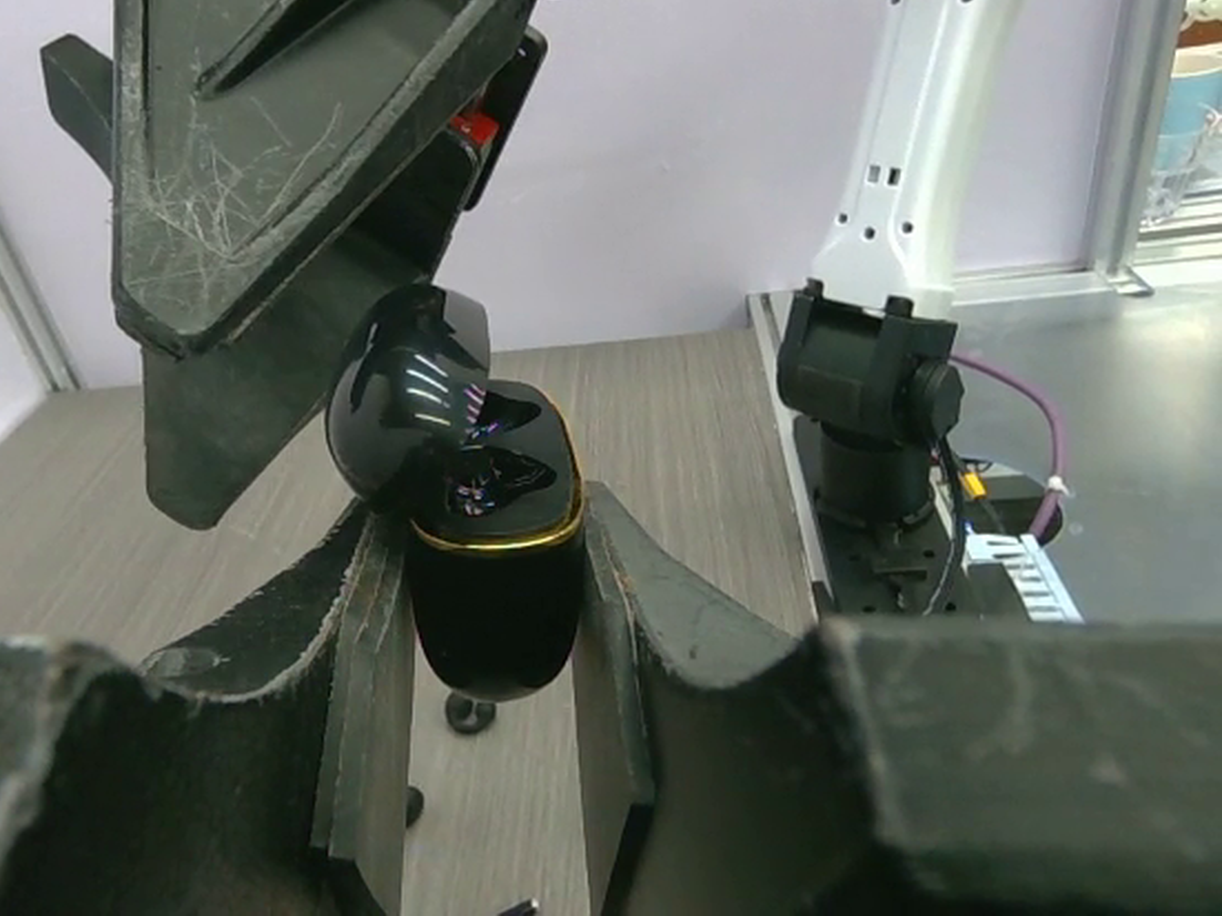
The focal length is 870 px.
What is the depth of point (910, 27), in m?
0.419
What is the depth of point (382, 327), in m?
0.112
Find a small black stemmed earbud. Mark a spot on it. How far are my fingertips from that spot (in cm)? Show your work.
Where the fingertips would meet: pixel (494, 495), depth: about 14.9 cm
Small black stemmed earbud: pixel (440, 444), depth: about 10.3 cm
Forward = object depth - fingertip depth = 10.3 - 14.9 = -4.6 cm
Right of the fingertips: about -0.5 cm
Down from the fingertips: about -1.2 cm
Total distance = sqrt(forward^2 + right^2 + down^2) = sqrt((-4.6)^2 + (-0.5)^2 + (-1.2)^2) = 4.8 cm
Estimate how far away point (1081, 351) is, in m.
0.645
